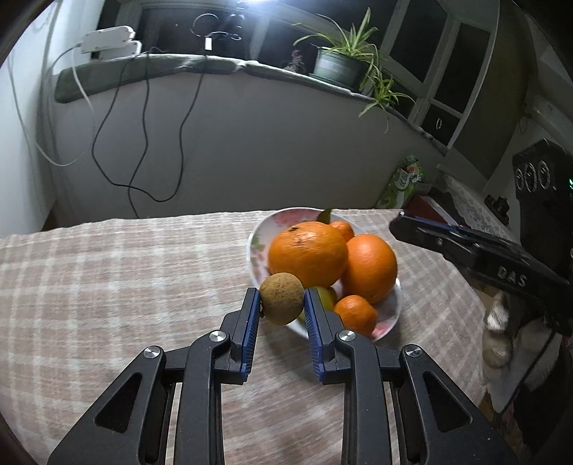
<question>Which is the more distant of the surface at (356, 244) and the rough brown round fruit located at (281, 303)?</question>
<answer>The surface at (356, 244).</answer>
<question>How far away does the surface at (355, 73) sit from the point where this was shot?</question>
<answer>49 cm.</answer>
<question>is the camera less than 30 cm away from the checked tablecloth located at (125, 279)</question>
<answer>Yes.</answer>
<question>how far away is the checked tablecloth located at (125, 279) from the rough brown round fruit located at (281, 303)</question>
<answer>16 cm.</answer>
